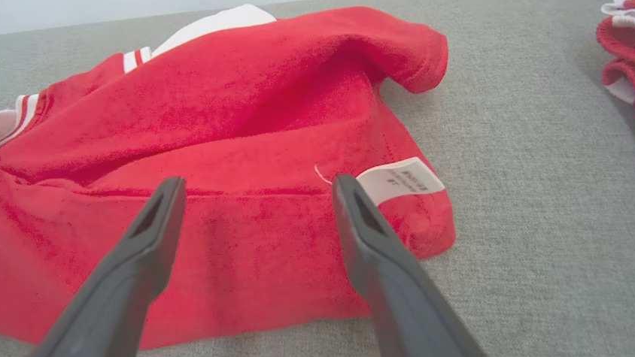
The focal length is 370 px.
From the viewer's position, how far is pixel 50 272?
5.67 inches

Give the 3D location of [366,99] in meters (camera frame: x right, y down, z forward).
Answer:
(0.024, -0.041, 0.192)

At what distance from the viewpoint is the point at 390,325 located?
7.3 cm

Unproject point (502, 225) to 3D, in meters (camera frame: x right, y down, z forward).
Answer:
(0.086, 0.022, 0.184)

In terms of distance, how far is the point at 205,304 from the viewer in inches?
5.97

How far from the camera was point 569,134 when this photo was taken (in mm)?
219

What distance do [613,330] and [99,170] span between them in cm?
23.3

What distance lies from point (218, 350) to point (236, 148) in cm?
8.9

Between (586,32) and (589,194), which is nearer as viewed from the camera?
(589,194)

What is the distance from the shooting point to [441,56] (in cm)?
21.8

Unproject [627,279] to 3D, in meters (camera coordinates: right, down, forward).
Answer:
(0.130, 0.042, 0.166)

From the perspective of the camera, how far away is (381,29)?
0.657 feet

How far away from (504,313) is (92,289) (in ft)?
0.51

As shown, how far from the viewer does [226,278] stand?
148 millimetres

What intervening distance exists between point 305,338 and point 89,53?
1.117 feet

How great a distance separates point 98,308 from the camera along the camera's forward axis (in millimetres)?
62

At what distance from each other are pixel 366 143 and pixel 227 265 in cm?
8.2

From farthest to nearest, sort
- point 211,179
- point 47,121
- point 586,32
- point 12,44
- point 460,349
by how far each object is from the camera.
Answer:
point 12,44
point 586,32
point 47,121
point 211,179
point 460,349

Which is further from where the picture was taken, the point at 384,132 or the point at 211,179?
the point at 384,132

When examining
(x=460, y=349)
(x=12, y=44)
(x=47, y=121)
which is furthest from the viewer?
(x=12, y=44)

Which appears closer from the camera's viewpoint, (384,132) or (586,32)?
(384,132)

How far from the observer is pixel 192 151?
6.53 inches

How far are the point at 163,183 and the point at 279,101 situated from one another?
0.329 feet
